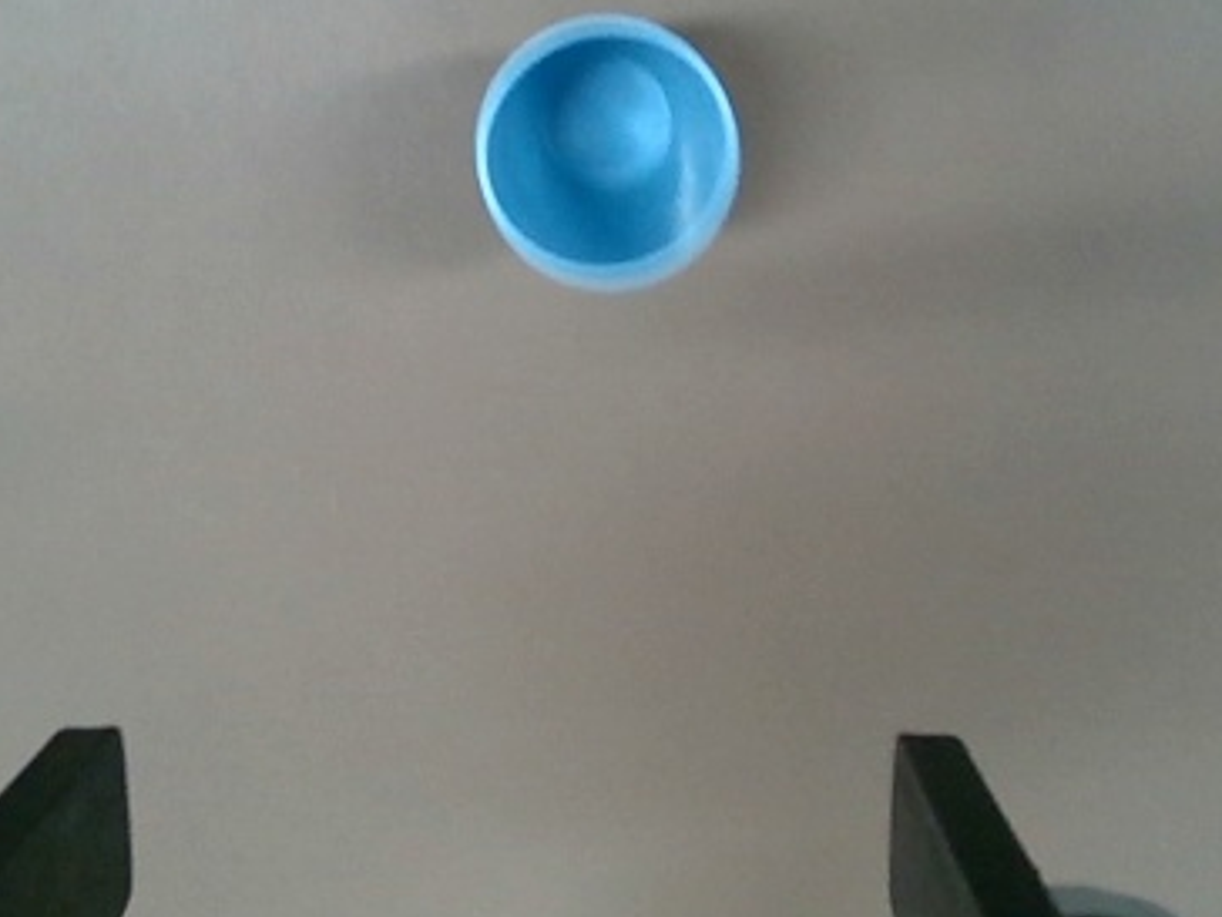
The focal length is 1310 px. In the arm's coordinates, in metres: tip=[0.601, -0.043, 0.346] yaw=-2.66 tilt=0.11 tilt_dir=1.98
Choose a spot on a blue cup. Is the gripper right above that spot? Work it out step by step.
Blue cup: at (605, 129)
Where the gripper would land: (572, 303)
Gap right in the picture ≈ 0.013 m
Gap up in the picture ≈ 0.066 m
Picture right, in the arm's axes = (cos(yaw), sin(yaw)) = (cos(-2.66), sin(-2.66)) = (-0.886, -0.463)
Picture up, in the arm's axes = (-sin(yaw), cos(yaw)) = (0.463, -0.886)
Move = gap right · picture right + gap up · picture up = 0.013 · (-0.886, -0.463) + 0.066 · (0.463, -0.886) = (0.019, -0.064) m
Target = tip + move = (0.601, -0.043) + (0.019, -0.064) = (0.620, -0.107) m
Length of the move = √(0.019² + (-0.064)²) = 0.067 m
Lined up (within 0.02 m)? 0.067 ≥ 0.02, so no
